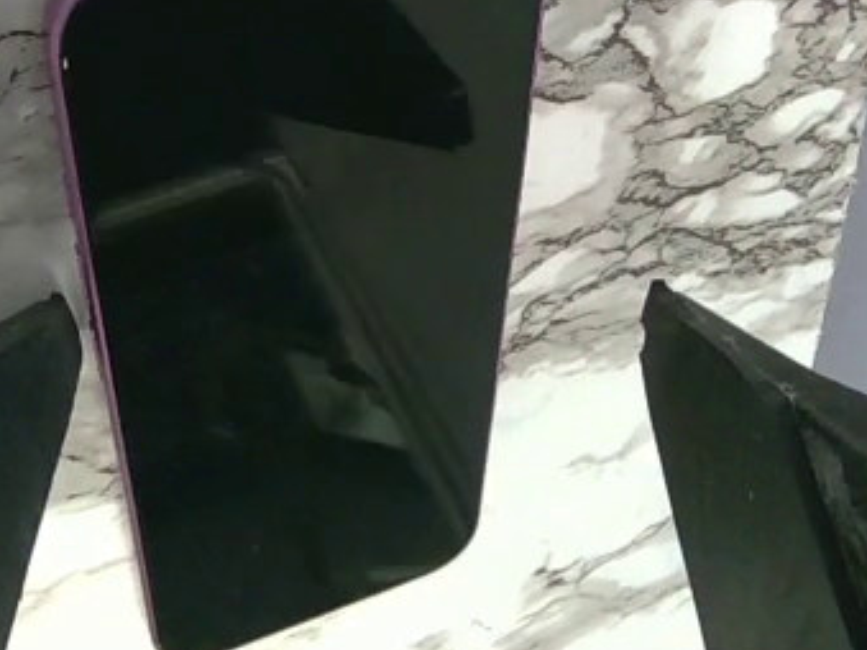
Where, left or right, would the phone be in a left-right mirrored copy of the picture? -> right
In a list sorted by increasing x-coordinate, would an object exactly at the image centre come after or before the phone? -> after
